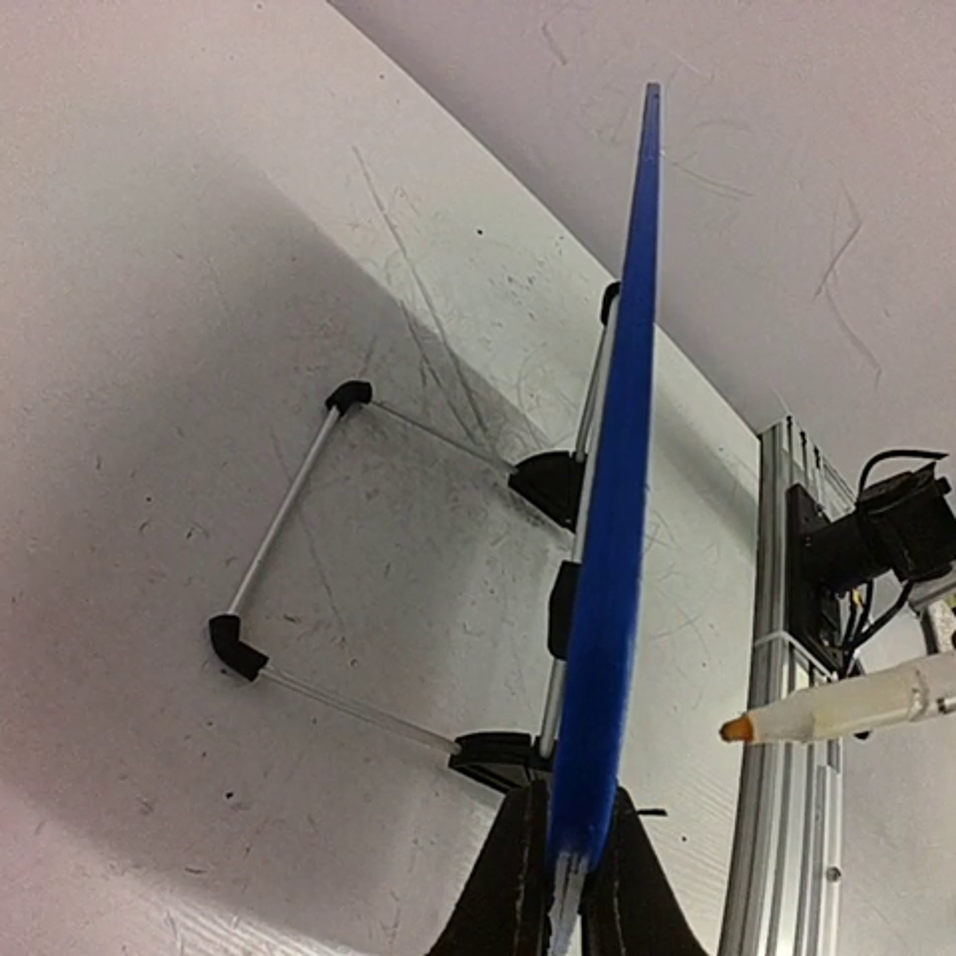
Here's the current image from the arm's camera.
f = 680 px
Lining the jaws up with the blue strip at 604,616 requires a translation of 0.3cm to the right and 4.5cm up.
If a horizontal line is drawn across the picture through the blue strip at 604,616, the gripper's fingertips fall below it.
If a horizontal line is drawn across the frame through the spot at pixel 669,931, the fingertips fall above it.
